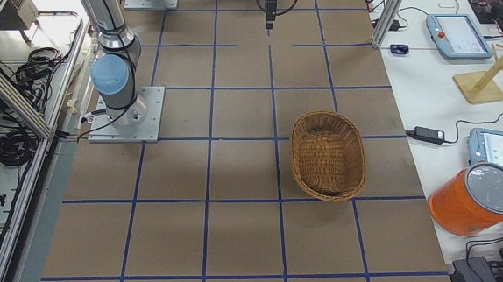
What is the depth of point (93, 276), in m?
0.951
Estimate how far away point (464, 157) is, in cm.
121.8
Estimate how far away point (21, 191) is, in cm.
178.3
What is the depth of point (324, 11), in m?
1.530
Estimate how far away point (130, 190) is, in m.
1.085
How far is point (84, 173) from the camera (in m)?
1.115
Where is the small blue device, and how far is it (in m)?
(397, 48), 1.496 m
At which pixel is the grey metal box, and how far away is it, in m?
(20, 12), 2.185 m
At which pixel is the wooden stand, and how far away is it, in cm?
(478, 87), 137.0 cm
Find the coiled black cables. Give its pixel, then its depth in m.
(16, 148), 1.989 m
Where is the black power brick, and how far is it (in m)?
(418, 132), 1.266 m
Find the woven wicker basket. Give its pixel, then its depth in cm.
(328, 147), 114.1 cm
